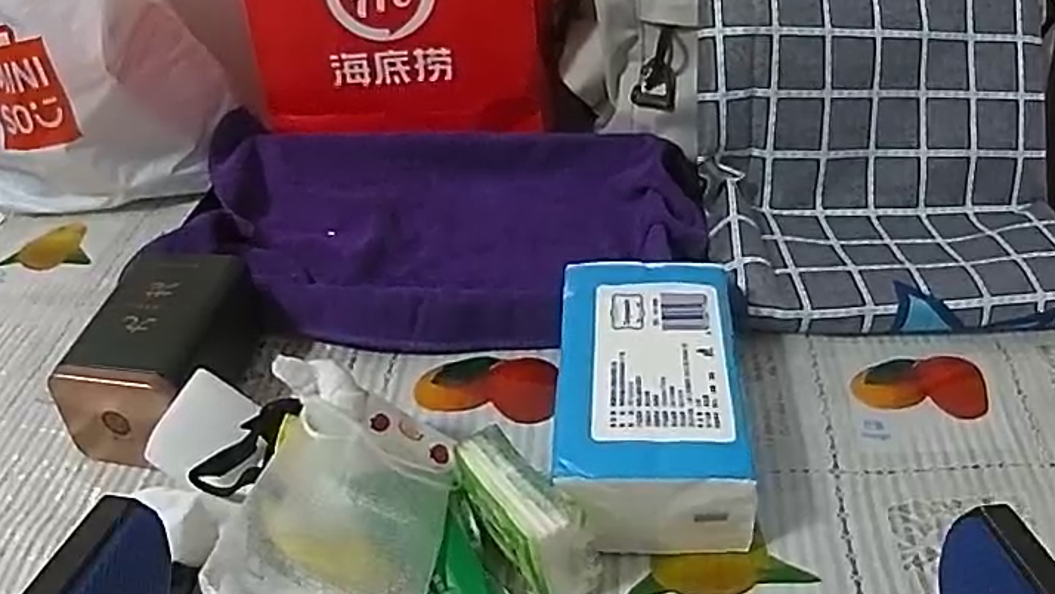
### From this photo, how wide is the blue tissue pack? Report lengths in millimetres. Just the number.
87

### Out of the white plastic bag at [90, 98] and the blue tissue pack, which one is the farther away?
white plastic bag

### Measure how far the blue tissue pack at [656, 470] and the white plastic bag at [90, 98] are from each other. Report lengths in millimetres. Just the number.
500

